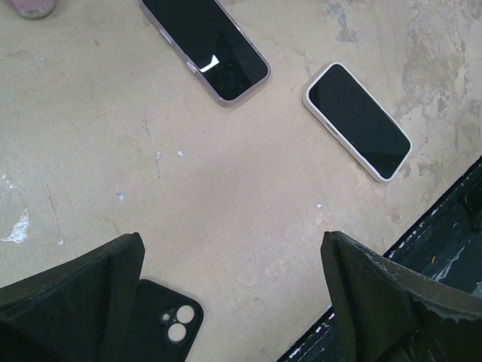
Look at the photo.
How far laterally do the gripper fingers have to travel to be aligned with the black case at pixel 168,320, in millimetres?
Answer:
69 left
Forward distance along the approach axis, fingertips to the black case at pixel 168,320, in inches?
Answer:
1.1
